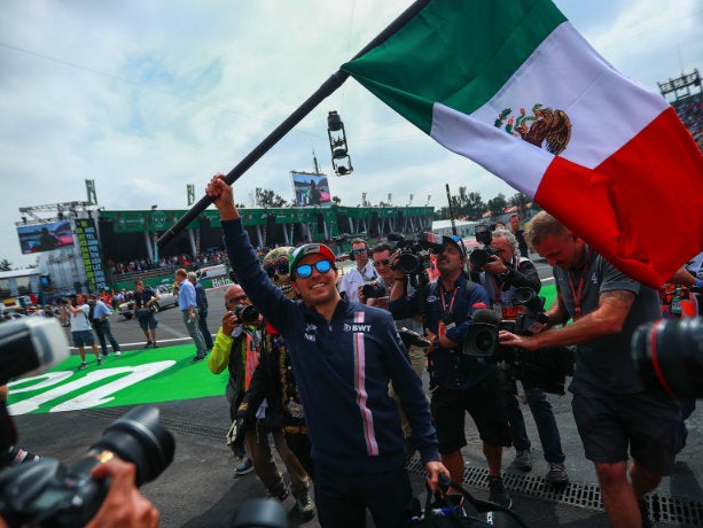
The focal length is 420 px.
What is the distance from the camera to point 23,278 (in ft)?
155

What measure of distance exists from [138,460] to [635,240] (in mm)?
2601

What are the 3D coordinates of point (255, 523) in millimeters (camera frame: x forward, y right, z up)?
(967, -224, -609)

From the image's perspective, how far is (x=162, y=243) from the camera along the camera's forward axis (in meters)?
2.79

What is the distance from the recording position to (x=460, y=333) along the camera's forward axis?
2.94 meters

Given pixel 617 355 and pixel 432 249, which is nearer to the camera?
pixel 617 355

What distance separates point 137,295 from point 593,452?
41.9ft

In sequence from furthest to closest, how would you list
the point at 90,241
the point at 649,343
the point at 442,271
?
the point at 90,241 → the point at 442,271 → the point at 649,343

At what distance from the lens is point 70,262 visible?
3465 cm

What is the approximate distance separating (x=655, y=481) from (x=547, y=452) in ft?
3.24

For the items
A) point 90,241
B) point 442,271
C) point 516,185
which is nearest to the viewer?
point 516,185

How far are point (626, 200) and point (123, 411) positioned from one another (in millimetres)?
7358

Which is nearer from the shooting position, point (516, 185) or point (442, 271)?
point (516, 185)

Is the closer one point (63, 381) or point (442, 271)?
point (442, 271)

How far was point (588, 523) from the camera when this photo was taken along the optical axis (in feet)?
8.50

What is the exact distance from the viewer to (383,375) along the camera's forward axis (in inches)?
84.6

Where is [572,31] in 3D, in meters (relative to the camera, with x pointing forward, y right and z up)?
(2.66, 1.42, 1.49)

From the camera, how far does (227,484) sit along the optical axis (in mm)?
3970

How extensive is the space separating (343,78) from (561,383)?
240 centimetres

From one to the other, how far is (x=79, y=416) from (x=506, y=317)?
681cm

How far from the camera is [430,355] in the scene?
3115 millimetres

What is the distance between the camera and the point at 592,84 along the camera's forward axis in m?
2.61

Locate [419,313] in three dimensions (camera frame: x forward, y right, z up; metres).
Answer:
(3.70, 0.61, -0.45)
